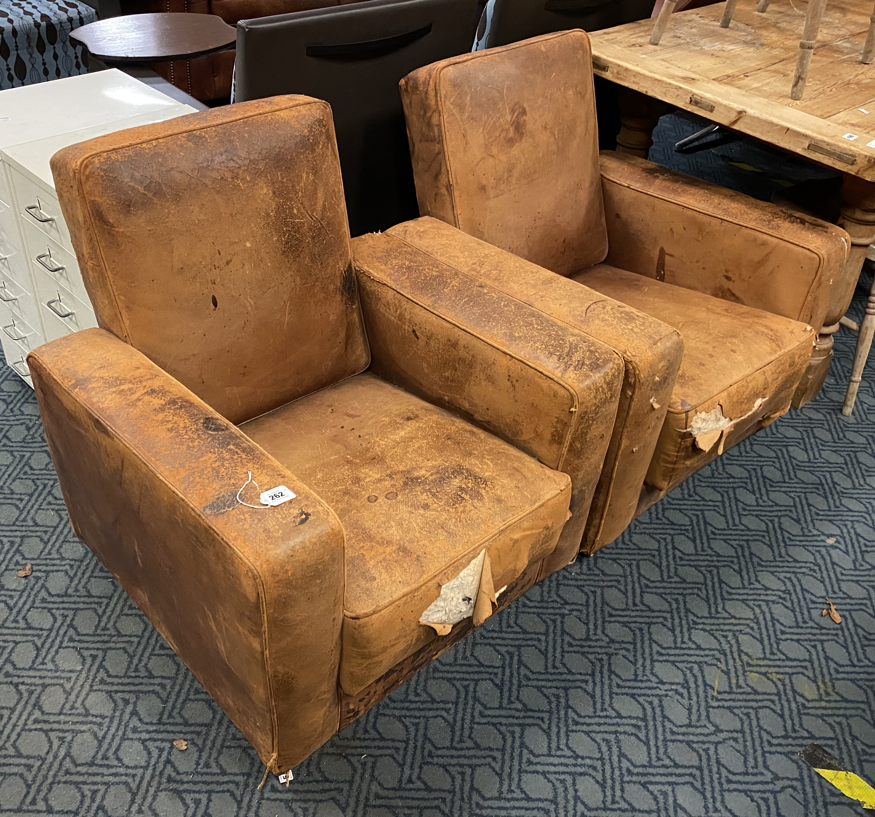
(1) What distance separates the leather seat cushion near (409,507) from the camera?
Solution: roughly 2.42 m
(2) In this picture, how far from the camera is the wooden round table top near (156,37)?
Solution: roughly 3.84 m
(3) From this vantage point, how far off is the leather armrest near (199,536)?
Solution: roughly 2.13 m
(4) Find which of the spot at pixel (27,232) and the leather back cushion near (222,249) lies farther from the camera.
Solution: the spot at pixel (27,232)
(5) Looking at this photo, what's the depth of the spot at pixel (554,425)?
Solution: roughly 2.50 m
